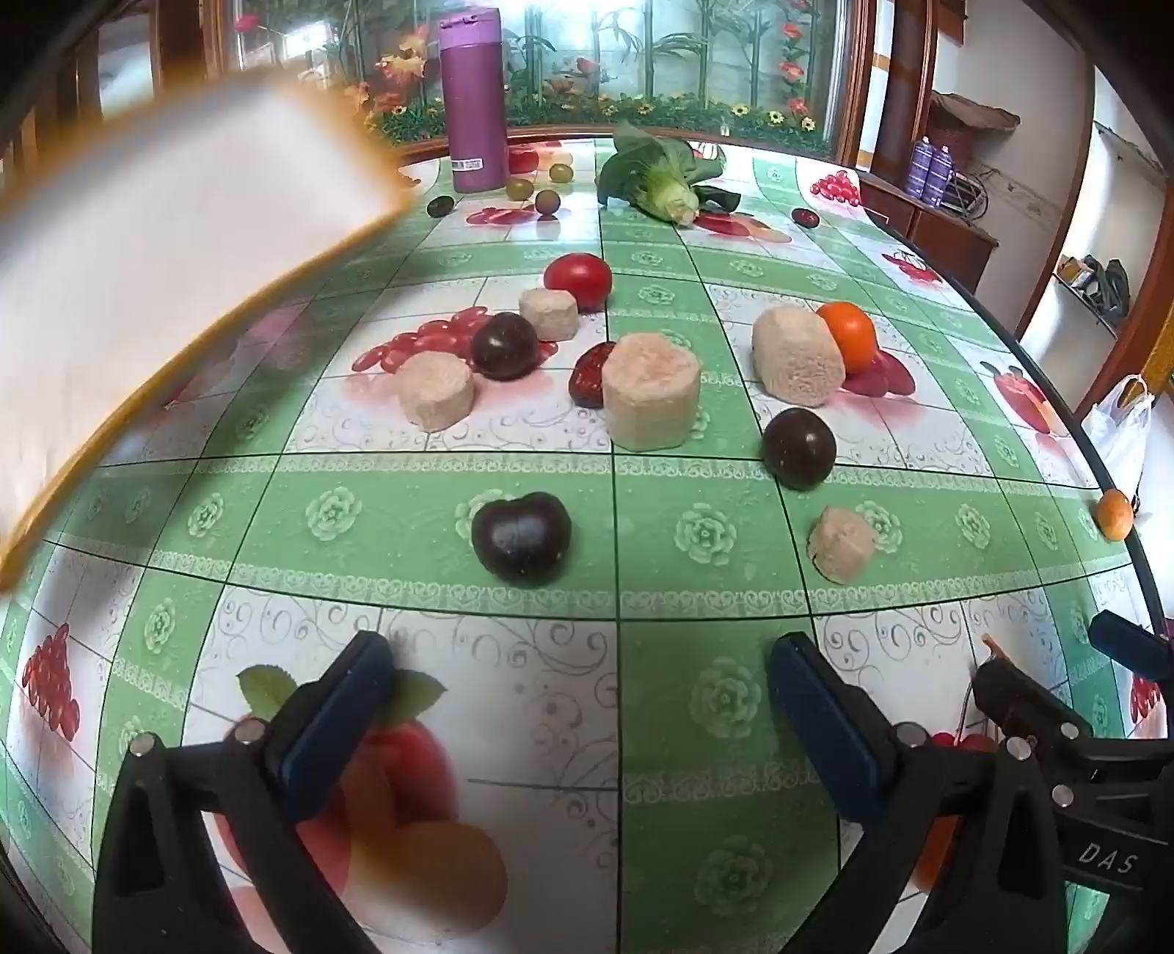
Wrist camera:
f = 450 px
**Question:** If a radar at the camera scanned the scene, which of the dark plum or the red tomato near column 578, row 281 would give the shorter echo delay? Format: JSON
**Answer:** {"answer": "the dark plum"}

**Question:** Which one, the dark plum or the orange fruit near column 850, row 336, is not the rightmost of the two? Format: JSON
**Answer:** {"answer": "the dark plum"}

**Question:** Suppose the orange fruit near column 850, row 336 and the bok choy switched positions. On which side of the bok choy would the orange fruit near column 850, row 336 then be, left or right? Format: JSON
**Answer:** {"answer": "left"}

